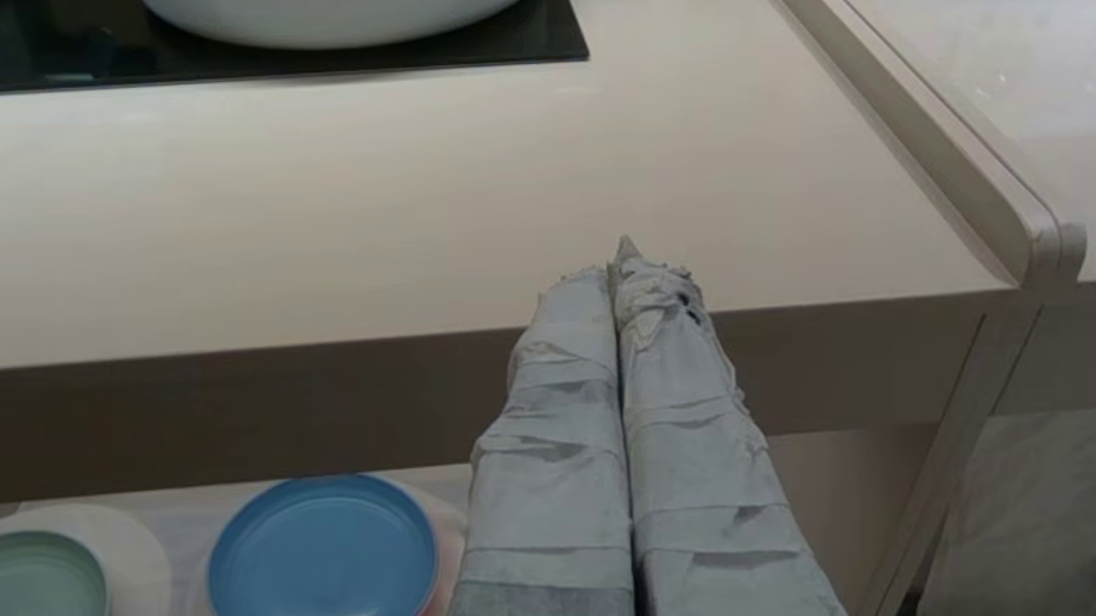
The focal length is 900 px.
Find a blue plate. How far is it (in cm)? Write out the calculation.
Location: (321, 566)
Opposite edges: (209, 580), (437, 564)
Size in pixels = √((437 − 209)² + (580 − 564)²) = 229 px
True size ≈ 18.8 cm
Distance from the camera = focal length × true size ÷ size in pixels = 900 × 18.8 ÷ 229 = 73.9 cm
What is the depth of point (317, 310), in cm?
40.2
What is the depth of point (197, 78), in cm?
57.7
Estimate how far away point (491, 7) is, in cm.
62.6
